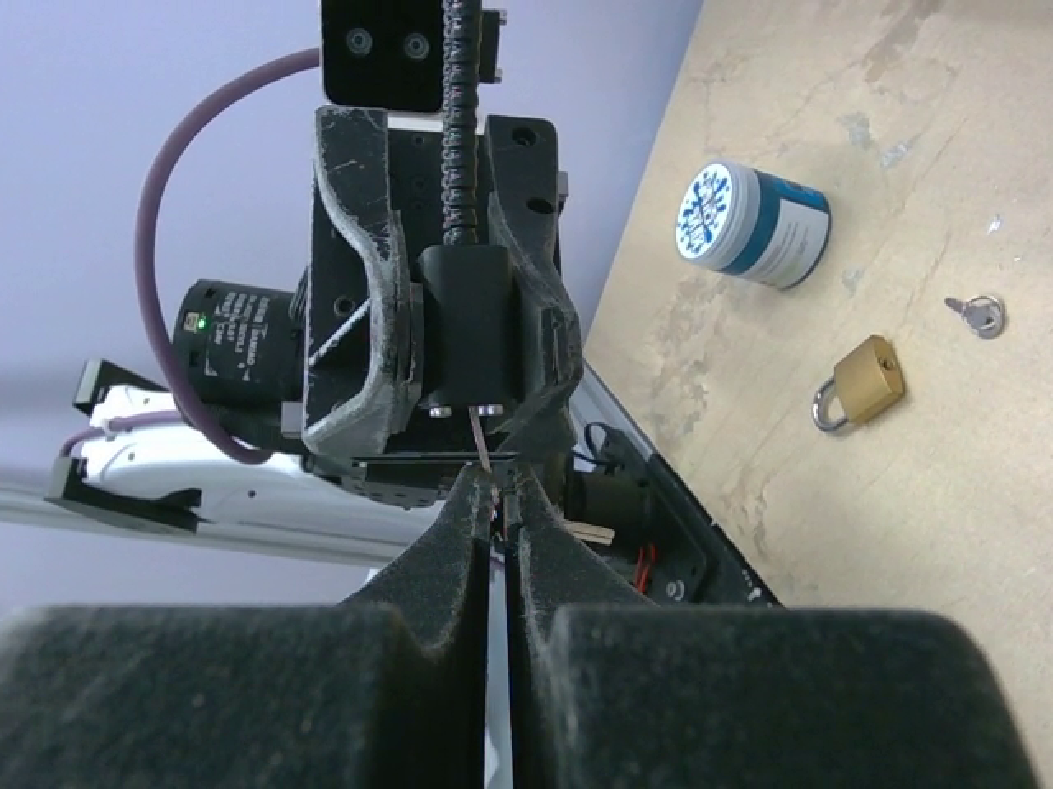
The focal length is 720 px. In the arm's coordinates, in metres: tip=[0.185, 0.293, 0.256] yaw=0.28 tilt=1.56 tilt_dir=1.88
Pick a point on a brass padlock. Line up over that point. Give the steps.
Brass padlock: pixel (864, 385)
Spot straight below the gripper: right of the image
Offset right in the image ~ -0.086 m
Offset up in the image ~ 0.151 m
Image right, in the arm's axes = (cos(yaw), sin(yaw)) = (cos(0.28), sin(0.28)) = (0.961, 0.276)
Image up, in the arm's axes = (-sin(yaw), cos(yaw)) = (-0.276, 0.961)
Move = offset right * image right + offset up * image up = -0.086 * (0.961, 0.276) + 0.151 * (-0.276, 0.961) = (-0.124, 0.121) m
Goal = tip + move = (0.185, 0.293) + (-0.124, 0.121) = (0.061, 0.414) m
Length of the move = sqrt((-0.124)**2 + 0.121**2) = 0.173 m
Lined up before moving (within 0.02 m)? 0.173 >= 0.02, so no
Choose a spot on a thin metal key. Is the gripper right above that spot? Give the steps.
Thin metal key: pixel (979, 311)
Spot straight below the gripper: right of the image
Offset right in the image ~ -0.024 m
Offset up in the image ~ 0.151 m
Image right, in the arm's axes = (cos(yaw), sin(yaw)) = (cos(0.28), sin(0.28)) = (0.961, 0.276)
Image up, in the arm's axes = (-sin(yaw), cos(yaw)) = (-0.276, 0.961)
Move = offset right * image right + offset up * image up = -0.024 * (0.961, 0.276) + 0.151 * (-0.276, 0.961) = (-0.065, 0.138) m
Goal = tip + move = (0.185, 0.293) + (-0.065, 0.138) = (0.120, 0.431) m
Length of the move = sqrt((-0.065)**2 + 0.138**2) = 0.153 m
Lined up (within 0.02 m)? 0.153 >= 0.02, so no
